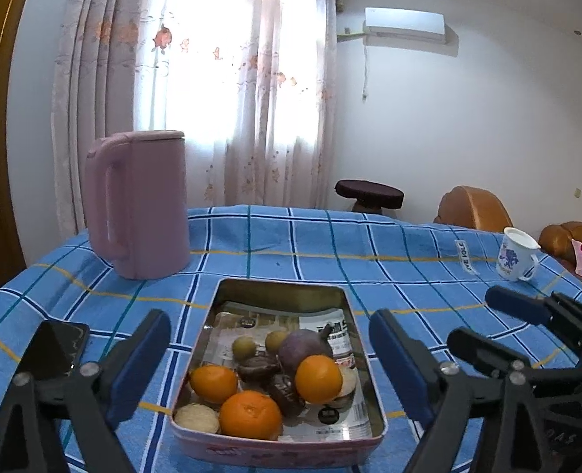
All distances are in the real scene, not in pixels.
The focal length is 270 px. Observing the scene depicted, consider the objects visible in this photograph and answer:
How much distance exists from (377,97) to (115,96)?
7.656ft

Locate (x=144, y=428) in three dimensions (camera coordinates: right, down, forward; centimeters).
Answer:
(-11.2, 15.3, 15.0)

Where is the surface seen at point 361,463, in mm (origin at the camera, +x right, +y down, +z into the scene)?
(60, 175, 151)

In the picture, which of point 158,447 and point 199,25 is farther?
point 199,25

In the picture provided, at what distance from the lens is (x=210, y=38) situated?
1.00 meters

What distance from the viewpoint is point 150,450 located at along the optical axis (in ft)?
0.44

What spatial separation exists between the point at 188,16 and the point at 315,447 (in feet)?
4.57

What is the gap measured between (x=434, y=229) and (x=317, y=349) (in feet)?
1.48

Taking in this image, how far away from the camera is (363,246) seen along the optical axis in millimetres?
503

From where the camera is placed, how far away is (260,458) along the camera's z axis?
5.39 inches

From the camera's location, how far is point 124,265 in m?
0.34

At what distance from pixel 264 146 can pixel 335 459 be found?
1627 millimetres

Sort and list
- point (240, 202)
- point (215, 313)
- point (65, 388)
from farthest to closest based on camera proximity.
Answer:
point (240, 202)
point (215, 313)
point (65, 388)

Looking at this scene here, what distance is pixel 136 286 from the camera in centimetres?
33.5

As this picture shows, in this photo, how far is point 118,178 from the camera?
301mm

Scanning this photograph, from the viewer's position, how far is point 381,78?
7.291ft

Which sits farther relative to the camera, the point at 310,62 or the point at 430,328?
the point at 310,62

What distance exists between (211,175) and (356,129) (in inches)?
69.92

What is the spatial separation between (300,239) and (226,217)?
0.14 metres

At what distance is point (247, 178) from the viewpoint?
58.23 inches

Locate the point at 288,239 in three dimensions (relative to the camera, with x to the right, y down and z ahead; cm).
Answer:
(-0.5, 0.6, 49.3)

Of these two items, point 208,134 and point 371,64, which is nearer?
point 208,134

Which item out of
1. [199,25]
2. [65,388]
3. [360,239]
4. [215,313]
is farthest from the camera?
[199,25]
